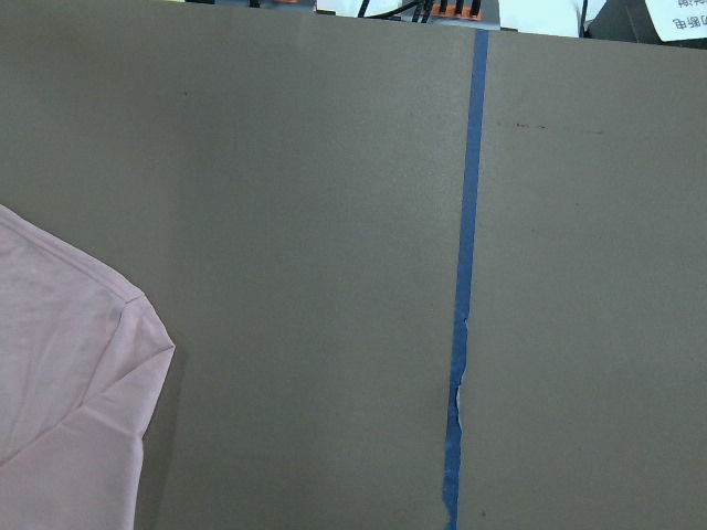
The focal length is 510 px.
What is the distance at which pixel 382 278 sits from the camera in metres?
0.35

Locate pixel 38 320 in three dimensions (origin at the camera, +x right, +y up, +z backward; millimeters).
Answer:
(-213, -39, -342)

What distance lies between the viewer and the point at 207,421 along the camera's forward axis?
1.081 feet

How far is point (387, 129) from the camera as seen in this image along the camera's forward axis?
1.234 feet

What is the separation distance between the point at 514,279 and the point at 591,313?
0.183 feet

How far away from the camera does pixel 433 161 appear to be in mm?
371

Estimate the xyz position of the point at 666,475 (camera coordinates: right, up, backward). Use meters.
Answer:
(0.198, -0.135, -0.324)

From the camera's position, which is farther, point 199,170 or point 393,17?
point 393,17

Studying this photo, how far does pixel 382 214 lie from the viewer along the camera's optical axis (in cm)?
36.2

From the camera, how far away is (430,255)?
1.165 feet

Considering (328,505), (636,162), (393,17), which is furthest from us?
(393,17)

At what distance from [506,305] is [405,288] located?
2.72 inches

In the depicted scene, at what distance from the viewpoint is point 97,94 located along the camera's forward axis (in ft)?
1.25

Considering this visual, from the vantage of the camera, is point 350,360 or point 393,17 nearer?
point 350,360

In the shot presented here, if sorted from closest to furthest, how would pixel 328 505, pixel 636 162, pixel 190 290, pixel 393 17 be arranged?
1. pixel 328 505
2. pixel 190 290
3. pixel 636 162
4. pixel 393 17

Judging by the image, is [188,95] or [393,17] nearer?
[188,95]

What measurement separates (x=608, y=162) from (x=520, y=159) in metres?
0.06

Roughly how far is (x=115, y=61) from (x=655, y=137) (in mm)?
409

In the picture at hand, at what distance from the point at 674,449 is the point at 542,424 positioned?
0.09 metres

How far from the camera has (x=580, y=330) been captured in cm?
34.4

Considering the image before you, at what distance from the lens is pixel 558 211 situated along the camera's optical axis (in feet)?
1.19

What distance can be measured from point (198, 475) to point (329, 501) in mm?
84

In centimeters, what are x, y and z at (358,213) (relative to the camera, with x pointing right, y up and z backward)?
(0.3, 3.5, -36.2)
